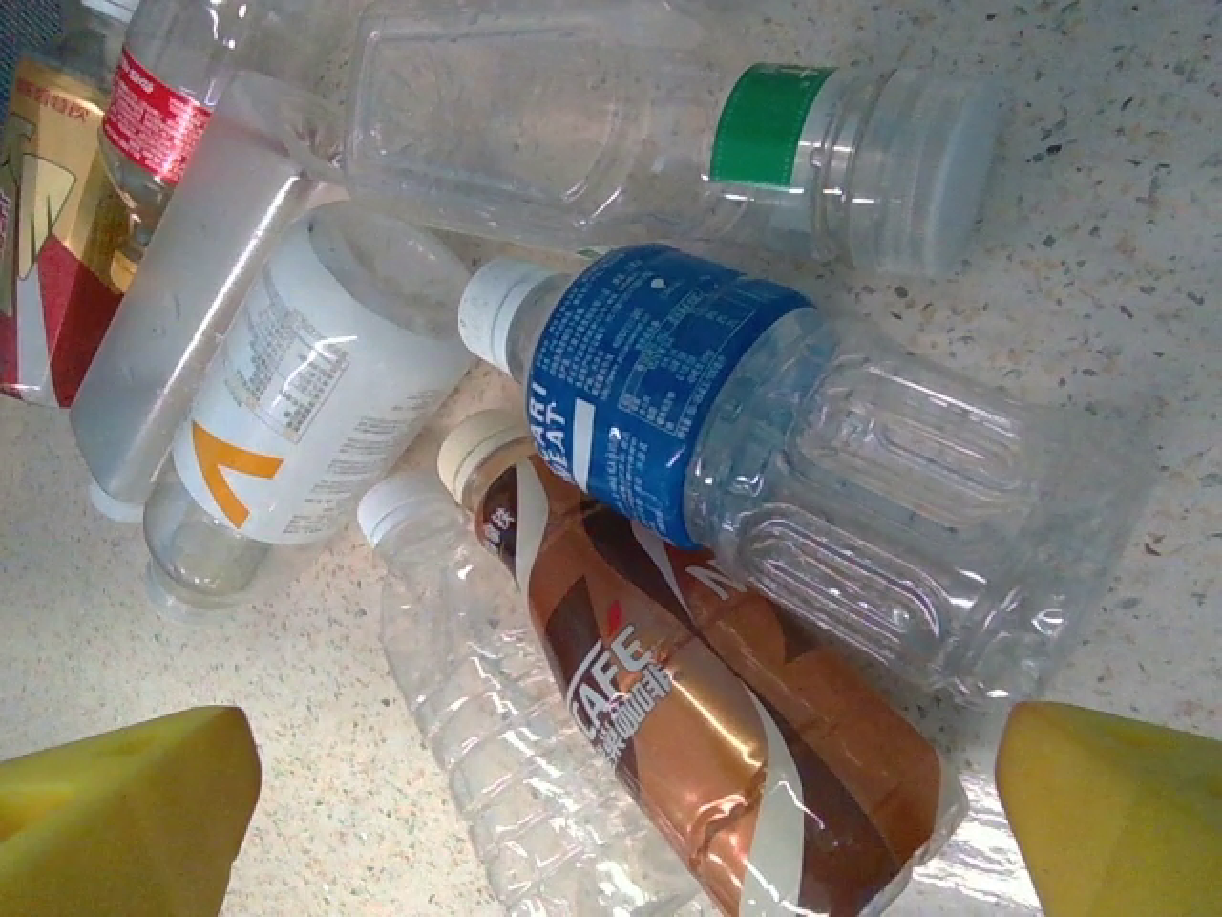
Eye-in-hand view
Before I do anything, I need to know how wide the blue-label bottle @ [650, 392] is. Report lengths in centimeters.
approximately 5.7 centimeters
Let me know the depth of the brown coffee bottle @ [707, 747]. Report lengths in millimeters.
approximately 154 millimeters
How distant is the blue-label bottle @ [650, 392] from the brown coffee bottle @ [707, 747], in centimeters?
approximately 7.4 centimeters
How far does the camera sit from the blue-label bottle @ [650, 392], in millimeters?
approximately 152 millimeters
